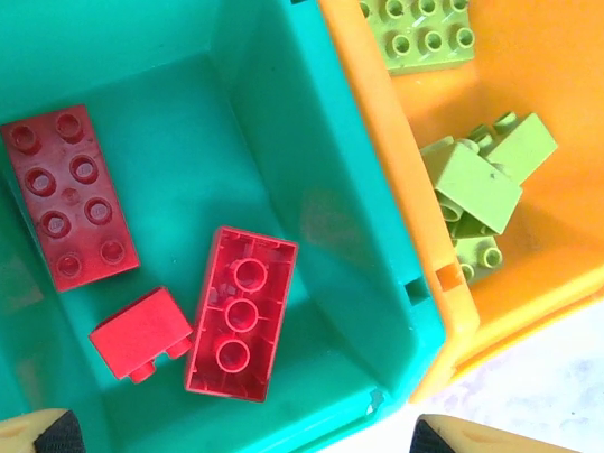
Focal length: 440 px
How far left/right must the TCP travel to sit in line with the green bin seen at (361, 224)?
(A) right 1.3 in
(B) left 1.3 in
A
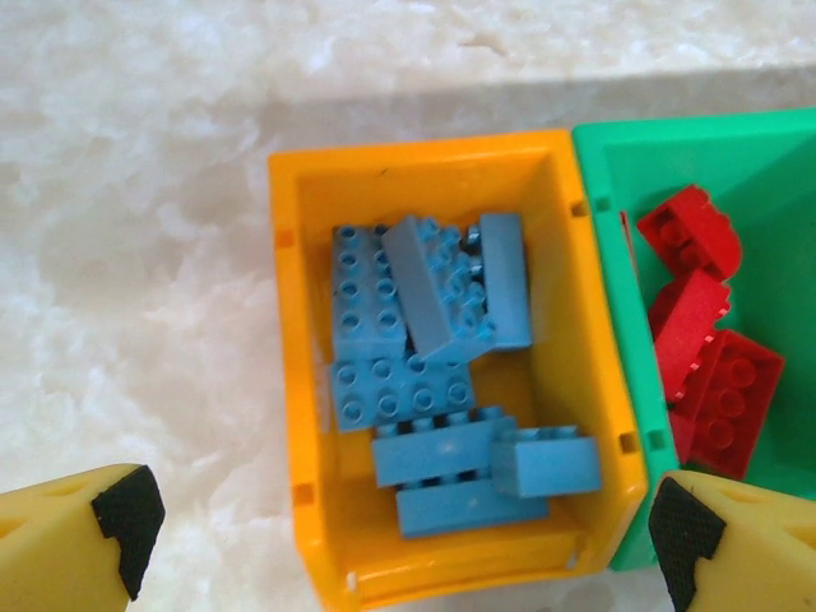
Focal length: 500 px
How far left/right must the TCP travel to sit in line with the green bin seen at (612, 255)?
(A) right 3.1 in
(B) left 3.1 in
A
